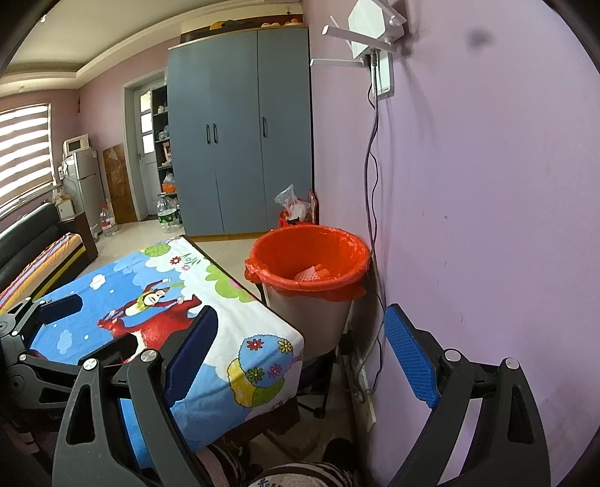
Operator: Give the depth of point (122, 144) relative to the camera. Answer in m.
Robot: Approx. 2.267 metres.
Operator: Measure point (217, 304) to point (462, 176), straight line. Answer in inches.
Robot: Approx. 16.8 inches.
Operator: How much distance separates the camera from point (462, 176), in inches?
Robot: Approx. 7.0 inches.
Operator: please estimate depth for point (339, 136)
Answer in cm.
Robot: Approx. 73.3 centimetres.
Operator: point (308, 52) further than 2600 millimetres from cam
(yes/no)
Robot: No.
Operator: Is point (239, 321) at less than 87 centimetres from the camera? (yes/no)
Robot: Yes.
